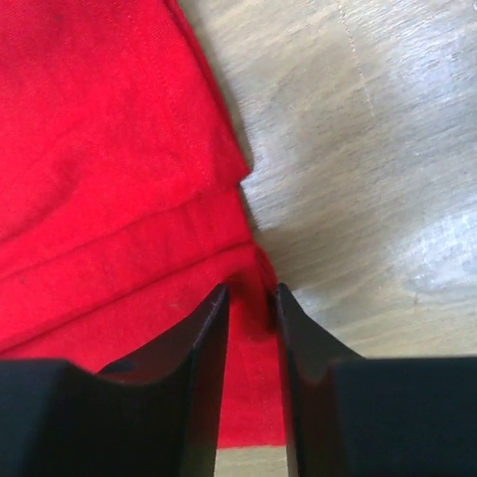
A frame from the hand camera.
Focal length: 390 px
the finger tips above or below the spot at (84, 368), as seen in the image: Above.
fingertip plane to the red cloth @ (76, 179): 0.040 m.
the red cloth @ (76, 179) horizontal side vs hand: Left.
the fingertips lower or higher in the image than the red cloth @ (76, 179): Lower.
